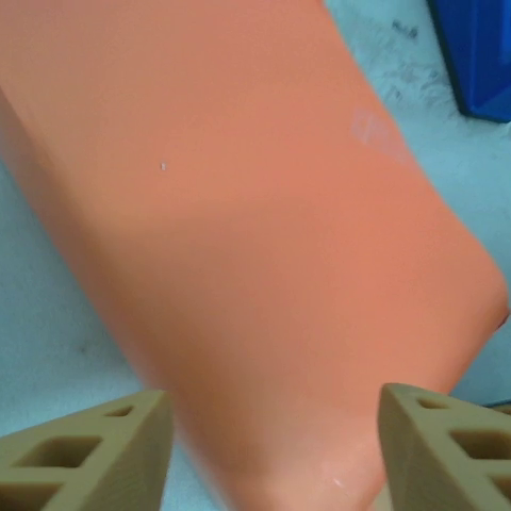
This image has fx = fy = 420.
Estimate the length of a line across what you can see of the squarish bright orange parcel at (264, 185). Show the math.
True size ≈ 14.9 cm
Edges: (91, 298), (383, 108)
Apparent size = sqrt((383 - 91)^2 + (298 - 108)^2) = 348 px
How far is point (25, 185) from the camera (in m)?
0.154
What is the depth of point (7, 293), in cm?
17.1
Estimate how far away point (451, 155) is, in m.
0.330
